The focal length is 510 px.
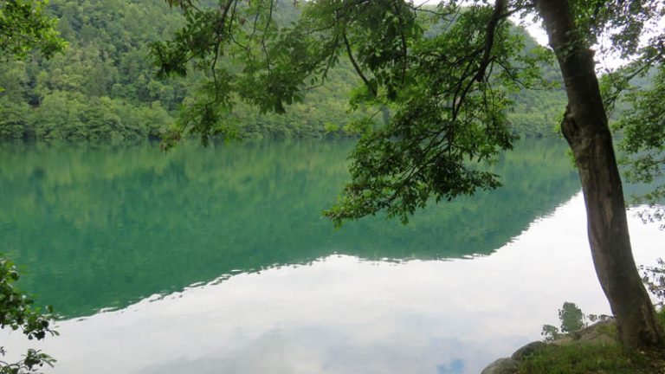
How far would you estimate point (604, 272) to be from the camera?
4820 millimetres

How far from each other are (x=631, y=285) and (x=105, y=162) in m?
46.7

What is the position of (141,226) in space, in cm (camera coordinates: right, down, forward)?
(-849, 175, 2252)

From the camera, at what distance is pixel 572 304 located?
12047mm

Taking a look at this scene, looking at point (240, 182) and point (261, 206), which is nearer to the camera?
point (261, 206)

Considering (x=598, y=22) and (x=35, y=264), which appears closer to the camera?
(x=598, y=22)

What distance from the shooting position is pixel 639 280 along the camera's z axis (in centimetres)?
486

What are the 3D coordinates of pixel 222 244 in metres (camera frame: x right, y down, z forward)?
(-4.30, 2.25, 19.73)

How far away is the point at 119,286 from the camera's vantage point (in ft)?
46.9

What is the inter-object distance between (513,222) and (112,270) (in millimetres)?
18454

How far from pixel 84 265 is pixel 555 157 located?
59.0 m

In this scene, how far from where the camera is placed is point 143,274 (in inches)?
612

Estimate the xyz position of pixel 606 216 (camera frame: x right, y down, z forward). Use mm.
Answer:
(2547, 270, 4703)

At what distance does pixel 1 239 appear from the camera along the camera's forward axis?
18.8m

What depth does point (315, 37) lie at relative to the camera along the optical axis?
197 inches

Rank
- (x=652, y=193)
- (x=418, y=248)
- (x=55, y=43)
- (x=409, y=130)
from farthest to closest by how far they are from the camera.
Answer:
(x=418, y=248)
(x=652, y=193)
(x=55, y=43)
(x=409, y=130)

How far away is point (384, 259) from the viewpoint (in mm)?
17406

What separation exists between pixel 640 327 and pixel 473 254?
1347 centimetres

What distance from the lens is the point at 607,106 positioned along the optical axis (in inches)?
289

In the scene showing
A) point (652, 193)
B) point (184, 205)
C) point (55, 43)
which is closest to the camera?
point (55, 43)

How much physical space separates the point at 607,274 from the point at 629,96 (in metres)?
5.01

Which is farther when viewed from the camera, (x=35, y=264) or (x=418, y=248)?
(x=418, y=248)

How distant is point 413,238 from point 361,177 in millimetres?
15726
